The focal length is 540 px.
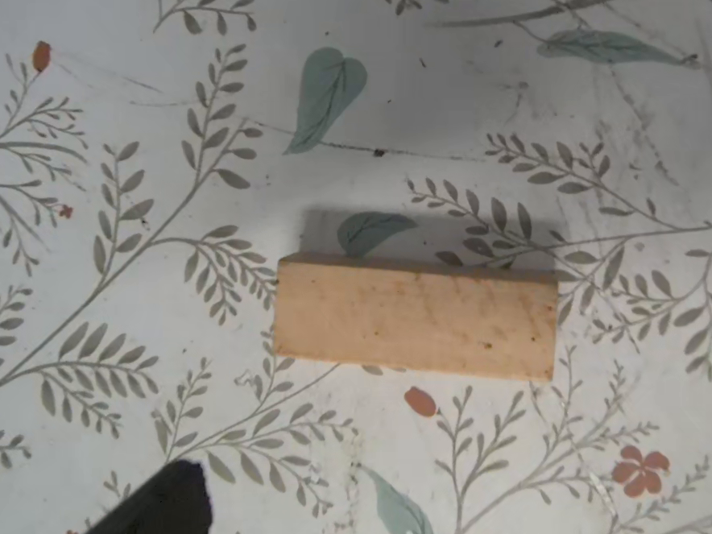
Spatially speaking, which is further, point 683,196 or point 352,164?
point 352,164

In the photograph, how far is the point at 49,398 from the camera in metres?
0.196

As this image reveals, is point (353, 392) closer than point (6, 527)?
Yes

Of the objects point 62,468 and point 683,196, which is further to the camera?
point 62,468

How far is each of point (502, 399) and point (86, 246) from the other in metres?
0.131

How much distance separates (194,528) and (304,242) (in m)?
0.079

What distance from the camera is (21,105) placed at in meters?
0.186

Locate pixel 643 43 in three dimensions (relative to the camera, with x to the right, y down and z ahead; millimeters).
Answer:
(78, -57, 131)

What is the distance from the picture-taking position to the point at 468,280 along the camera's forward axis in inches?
5.52

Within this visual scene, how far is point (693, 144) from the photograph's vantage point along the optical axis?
0.428ft

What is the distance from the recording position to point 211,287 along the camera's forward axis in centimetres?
17.7

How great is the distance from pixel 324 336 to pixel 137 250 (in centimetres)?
6.7

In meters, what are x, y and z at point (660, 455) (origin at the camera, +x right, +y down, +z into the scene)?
(0.085, 0.050, 0.145)

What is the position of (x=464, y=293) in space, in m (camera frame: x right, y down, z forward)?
(0.029, 0.006, 0.141)

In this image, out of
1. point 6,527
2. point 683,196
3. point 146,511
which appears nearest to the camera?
point 146,511

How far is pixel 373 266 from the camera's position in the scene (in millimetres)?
148

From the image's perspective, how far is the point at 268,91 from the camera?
163mm

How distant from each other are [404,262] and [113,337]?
9.2 cm

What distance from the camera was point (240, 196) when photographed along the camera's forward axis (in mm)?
170

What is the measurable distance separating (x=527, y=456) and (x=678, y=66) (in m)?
0.112

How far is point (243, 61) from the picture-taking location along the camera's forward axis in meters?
0.164

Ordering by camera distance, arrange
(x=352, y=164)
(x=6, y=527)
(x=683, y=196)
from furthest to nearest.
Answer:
(x=6, y=527), (x=352, y=164), (x=683, y=196)

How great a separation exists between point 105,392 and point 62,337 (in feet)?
0.068
